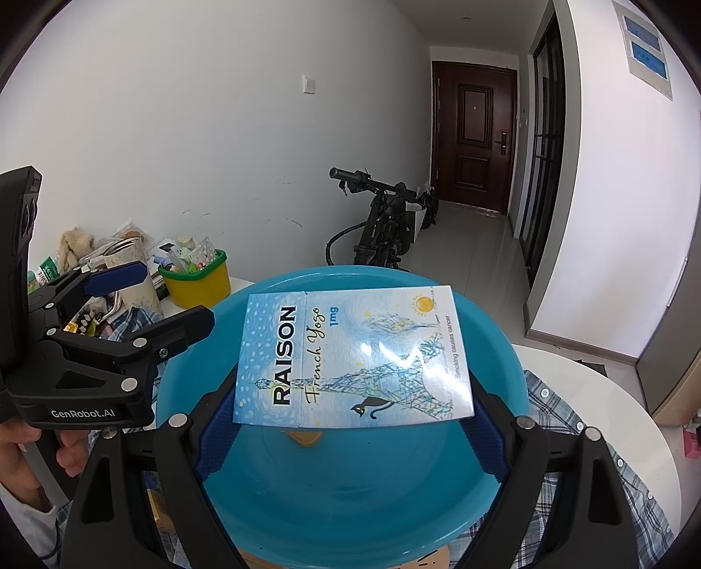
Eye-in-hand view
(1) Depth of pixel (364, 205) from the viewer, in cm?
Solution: 187.1 cm
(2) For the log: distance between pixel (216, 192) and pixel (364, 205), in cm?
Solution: 125.8 cm
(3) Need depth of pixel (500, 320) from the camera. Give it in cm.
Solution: 158.1 cm
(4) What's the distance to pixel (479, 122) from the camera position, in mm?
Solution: 2865 mm
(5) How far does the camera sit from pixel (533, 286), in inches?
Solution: 57.1 in
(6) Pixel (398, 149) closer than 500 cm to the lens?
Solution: yes
